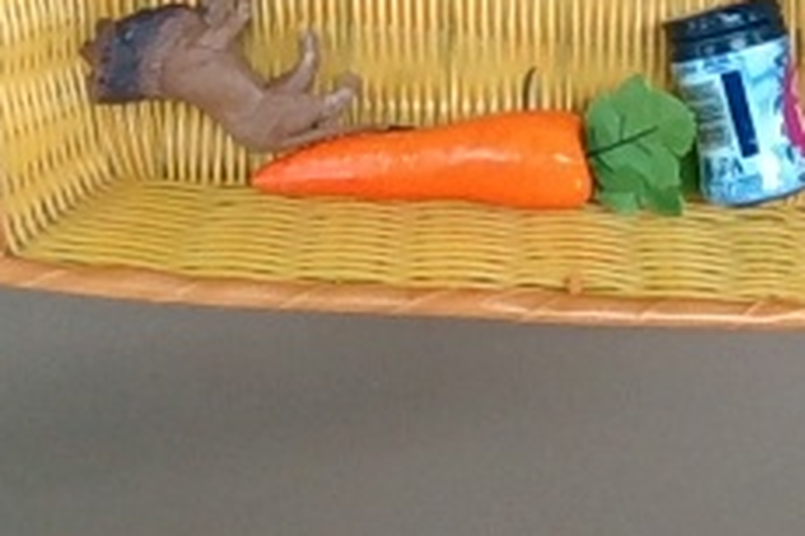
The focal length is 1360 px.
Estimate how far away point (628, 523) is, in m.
0.60
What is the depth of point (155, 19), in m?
0.55
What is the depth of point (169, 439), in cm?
59.4
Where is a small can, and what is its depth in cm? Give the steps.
Pixel: (726, 57)
Edges: (719, 7), (766, 198)
Span in the image = √((766 - 719)² + (198 - 7)²) = 197 px
Real span ≈ 7.7 cm
Distance from the camera = focal length · real span / span in the image = 1360 · 7.7 / 197 = 53.2 cm
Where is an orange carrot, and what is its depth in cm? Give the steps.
Pixel: (516, 162)
Edges: (274, 159), (586, 159)
Span in the image = 586 - 274 = 312 px
Real span ≈ 13.0 cm
Distance from the camera = focal length · real span / span in the image = 1360 · 13.0 / 312 = 56.7 cm
